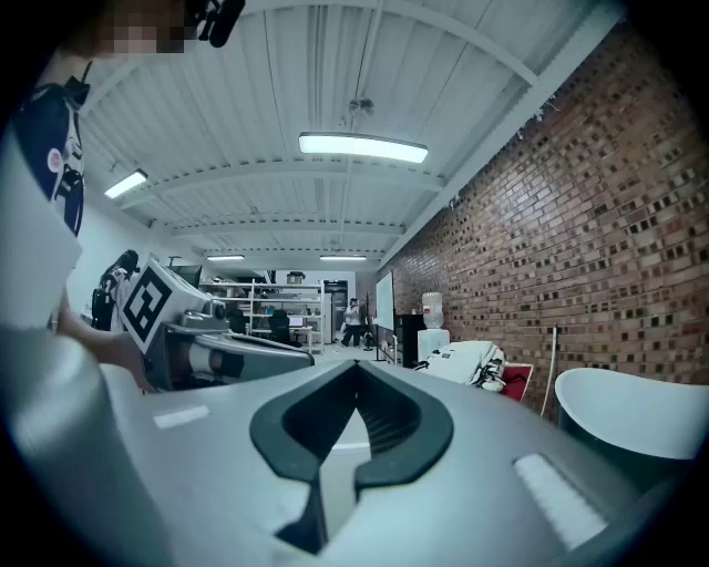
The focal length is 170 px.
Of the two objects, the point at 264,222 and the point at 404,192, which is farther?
the point at 264,222

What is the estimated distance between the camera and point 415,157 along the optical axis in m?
1.337

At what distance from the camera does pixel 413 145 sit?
121.7 cm

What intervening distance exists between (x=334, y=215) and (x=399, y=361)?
2.805m

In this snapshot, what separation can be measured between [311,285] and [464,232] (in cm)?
392.1

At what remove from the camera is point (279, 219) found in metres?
3.119

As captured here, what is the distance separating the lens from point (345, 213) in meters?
2.998

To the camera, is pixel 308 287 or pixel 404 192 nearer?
pixel 404 192

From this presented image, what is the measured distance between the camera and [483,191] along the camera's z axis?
132.6cm

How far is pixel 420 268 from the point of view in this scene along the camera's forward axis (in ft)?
8.929

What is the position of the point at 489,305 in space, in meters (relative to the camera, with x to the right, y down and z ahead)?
(1.237, 0.243, 1.336)

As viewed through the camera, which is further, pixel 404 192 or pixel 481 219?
pixel 404 192

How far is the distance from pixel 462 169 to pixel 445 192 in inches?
15.40

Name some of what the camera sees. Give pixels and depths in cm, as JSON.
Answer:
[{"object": "backpack", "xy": [464, 360], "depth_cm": 63.4}]

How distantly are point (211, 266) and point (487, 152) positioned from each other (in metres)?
6.616

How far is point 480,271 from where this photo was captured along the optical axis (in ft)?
4.792

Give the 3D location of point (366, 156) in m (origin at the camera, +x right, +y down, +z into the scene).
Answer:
(0.095, -1.508, 1.777)

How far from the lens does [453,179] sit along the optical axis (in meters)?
1.765
